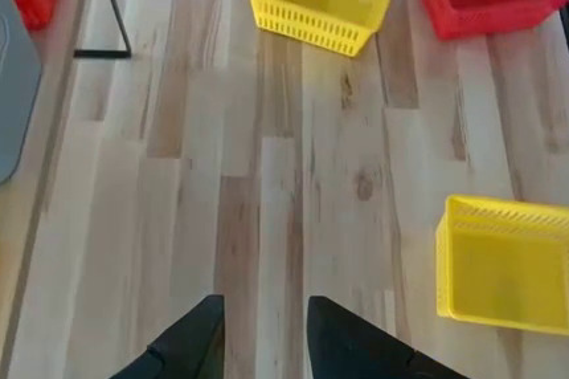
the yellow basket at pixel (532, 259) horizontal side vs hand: right
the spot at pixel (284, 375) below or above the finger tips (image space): below
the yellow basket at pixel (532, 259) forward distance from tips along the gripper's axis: 29.8 cm
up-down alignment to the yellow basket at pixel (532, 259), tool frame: down by 10.5 cm
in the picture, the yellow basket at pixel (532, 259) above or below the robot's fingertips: above
